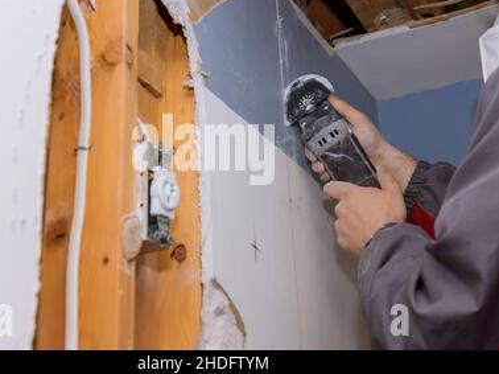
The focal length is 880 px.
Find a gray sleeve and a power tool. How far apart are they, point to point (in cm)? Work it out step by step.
Gray sleeve: pixel (428, 187), depth ≈ 159.9 cm
Power tool: pixel (328, 131), depth ≈ 154.1 cm
Gap across the image ≈ 21.4 cm
Depth gap = 159.9 - 154.1 = 5.8 cm
Distance = √(gap across the image² + depth gap²) = √(21.4² + 5.8²) = 22.2 cm
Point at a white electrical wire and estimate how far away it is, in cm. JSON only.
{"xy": [78, 173], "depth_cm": 109.9}
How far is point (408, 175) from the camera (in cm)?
164.3
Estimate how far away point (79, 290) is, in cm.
108.8
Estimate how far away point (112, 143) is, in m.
1.12
